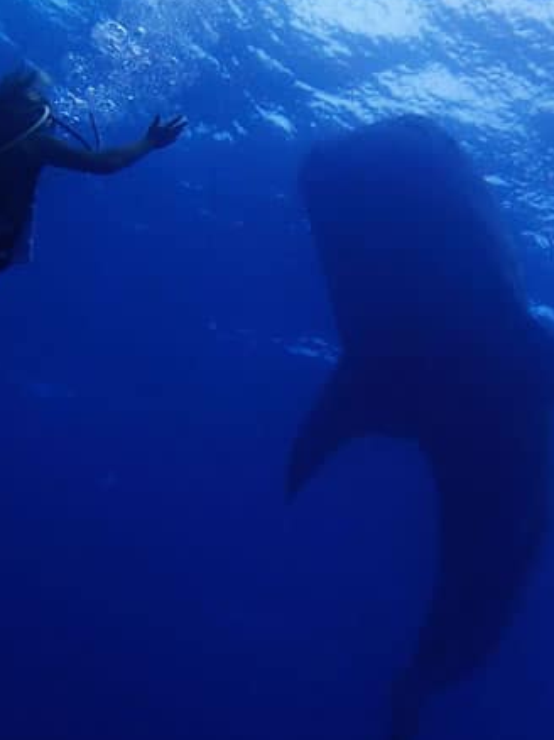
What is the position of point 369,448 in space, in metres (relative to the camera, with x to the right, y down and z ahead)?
(2.79, 2.33, 28.55)

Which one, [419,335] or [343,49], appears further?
[343,49]

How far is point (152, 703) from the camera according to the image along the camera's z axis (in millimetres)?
65633

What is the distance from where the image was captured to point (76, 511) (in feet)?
152

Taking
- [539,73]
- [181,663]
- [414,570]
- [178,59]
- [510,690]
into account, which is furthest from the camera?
[181,663]

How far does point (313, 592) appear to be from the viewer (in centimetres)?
4508

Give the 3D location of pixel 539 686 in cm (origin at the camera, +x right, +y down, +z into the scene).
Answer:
(1289, 1539, 4706)

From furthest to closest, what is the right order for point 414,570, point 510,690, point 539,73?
point 510,690
point 414,570
point 539,73

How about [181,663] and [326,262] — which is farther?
[181,663]

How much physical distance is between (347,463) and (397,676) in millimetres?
20146

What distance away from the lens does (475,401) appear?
31.3 ft

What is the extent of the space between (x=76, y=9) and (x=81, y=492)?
99.0ft

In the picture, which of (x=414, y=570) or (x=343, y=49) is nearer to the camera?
(x=343, y=49)

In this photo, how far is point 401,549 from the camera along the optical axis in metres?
36.8

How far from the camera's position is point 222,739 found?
64.8 m

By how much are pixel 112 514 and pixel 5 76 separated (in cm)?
4117

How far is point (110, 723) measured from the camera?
6422cm

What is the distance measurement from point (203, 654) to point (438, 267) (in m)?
51.6

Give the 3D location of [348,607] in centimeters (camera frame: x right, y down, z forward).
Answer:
(345, 1110, 4554)

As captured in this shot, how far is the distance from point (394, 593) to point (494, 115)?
98.0 feet

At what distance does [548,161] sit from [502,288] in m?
7.98

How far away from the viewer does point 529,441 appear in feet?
31.3

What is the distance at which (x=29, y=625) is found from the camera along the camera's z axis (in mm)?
59258
